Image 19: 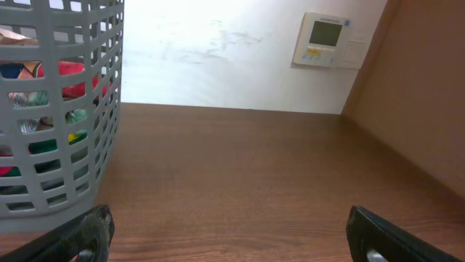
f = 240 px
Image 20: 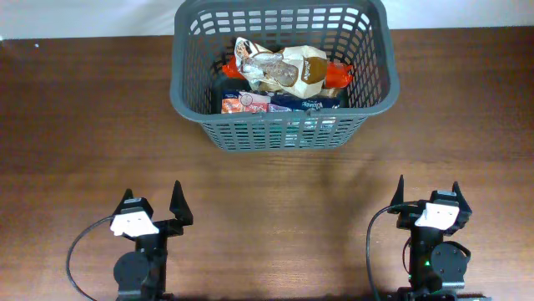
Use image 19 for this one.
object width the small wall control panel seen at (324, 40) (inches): 5
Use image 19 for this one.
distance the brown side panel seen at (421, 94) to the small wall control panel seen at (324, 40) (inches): 10
